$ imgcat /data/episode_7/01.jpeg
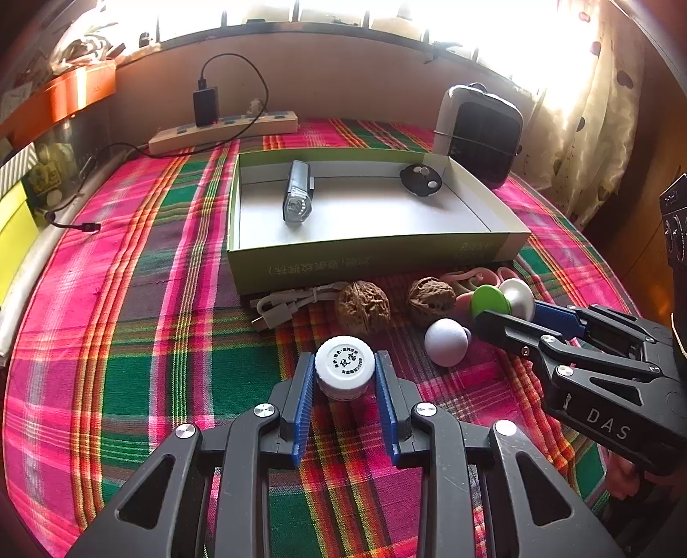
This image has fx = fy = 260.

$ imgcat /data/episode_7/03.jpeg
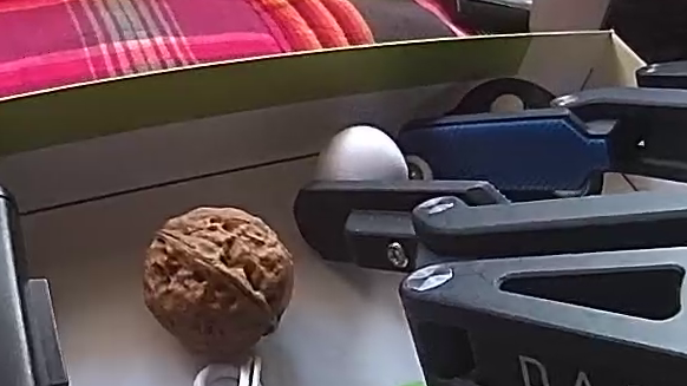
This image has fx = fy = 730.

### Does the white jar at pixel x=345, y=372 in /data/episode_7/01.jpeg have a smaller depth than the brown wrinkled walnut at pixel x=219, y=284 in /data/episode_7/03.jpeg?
yes

